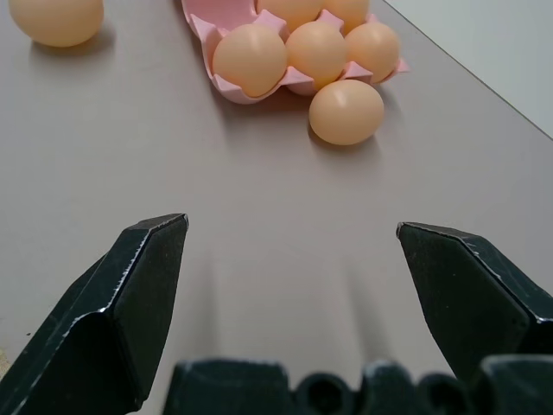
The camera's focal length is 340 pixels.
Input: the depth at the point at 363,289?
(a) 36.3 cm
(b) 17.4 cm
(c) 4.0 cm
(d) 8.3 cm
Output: b
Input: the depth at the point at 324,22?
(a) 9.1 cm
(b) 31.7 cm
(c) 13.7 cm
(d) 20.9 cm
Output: d
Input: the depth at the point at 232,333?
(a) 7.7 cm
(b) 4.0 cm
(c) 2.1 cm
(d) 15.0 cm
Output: d
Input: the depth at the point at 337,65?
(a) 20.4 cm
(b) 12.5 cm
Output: a
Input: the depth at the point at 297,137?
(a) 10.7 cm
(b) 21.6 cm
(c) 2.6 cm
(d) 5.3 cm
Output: b
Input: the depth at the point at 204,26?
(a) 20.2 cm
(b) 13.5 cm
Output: a
